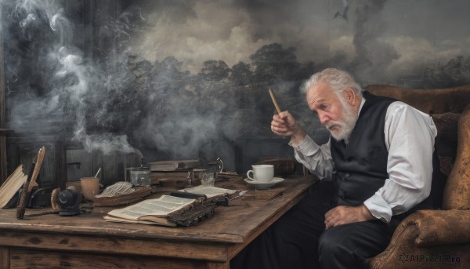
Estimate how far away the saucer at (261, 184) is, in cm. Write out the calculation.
Edges: (244, 180), (284, 180)
Actual size ~ 26.9 cm
Size in the image = 284 - 244 = 40 px
Focal length ~ 460 px
Depth = focal length * actual size / size in the image = 460 * 26.9 / 40 = 309.4 cm
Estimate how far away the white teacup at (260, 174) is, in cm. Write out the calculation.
Edges: (246, 173), (274, 173)
Actual size ~ 18.8 cm
Size in the image = 274 - 246 = 28 px
Depth = focal length * actual size / size in the image = 460 * 18.8 / 28 = 308.9 cm
